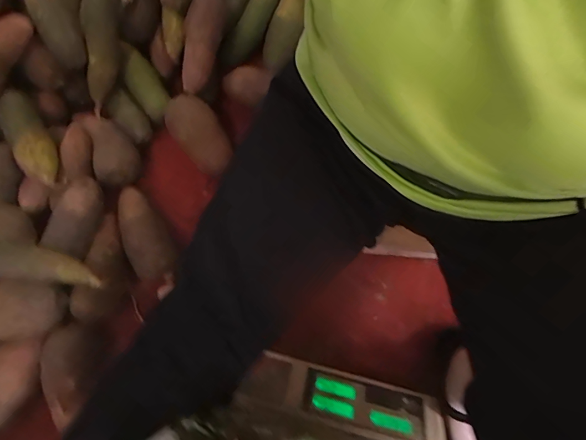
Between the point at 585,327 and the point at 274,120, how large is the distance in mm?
377

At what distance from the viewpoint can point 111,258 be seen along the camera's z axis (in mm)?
638

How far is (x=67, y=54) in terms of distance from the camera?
0.663 m

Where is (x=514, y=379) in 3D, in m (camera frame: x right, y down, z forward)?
(0.233, 0.168, 0.428)

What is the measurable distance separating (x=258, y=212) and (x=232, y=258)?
5.8 cm

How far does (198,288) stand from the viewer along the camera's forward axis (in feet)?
1.425

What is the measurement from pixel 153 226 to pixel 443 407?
52.9cm

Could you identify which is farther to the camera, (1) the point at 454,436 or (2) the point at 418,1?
(1) the point at 454,436

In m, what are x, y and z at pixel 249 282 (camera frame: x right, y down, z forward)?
(-0.049, 0.070, 0.446)

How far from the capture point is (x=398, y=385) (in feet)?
2.051

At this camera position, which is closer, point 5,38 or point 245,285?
point 245,285

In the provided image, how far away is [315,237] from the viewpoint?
45.9 cm

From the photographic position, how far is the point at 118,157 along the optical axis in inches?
27.52

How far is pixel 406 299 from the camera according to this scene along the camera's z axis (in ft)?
2.233

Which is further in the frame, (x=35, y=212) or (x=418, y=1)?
(x=35, y=212)

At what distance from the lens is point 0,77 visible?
0.646m

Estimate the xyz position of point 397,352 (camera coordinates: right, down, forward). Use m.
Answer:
(0.168, 0.213, 0.649)

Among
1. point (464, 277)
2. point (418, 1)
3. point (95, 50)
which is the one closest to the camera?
point (418, 1)

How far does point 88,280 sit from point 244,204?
31.7cm

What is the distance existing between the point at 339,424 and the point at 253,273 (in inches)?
10.81

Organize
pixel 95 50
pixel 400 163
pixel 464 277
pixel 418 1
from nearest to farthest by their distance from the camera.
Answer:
pixel 418 1 < pixel 400 163 < pixel 464 277 < pixel 95 50

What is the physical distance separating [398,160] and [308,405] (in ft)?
1.316

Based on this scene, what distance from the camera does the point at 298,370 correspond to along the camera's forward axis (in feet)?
2.046
